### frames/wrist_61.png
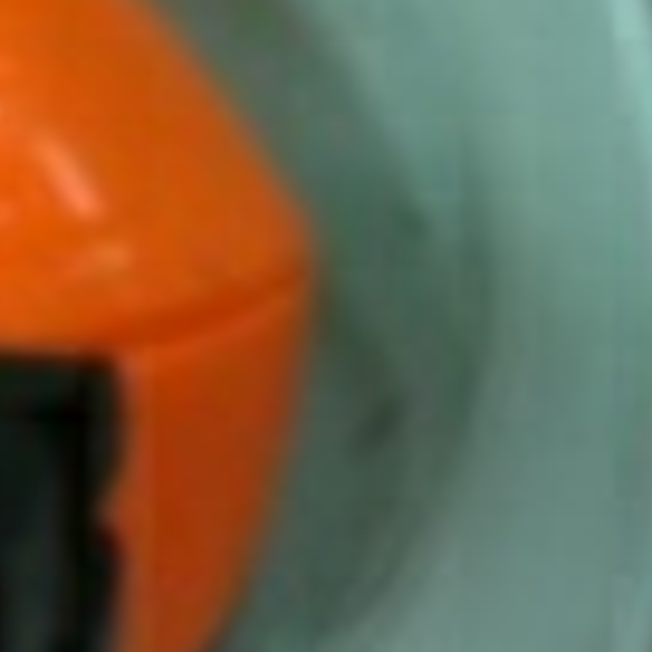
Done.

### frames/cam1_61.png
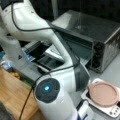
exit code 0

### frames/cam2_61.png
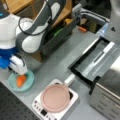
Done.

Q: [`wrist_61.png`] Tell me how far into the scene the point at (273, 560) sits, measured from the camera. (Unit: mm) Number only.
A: 129
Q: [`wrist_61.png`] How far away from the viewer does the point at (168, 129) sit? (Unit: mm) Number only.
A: 110
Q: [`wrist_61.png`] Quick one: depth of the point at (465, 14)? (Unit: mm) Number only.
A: 110
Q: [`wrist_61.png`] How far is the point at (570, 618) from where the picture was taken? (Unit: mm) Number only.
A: 90
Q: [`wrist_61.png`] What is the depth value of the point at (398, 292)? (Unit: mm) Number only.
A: 124
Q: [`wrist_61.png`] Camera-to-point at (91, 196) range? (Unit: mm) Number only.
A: 109
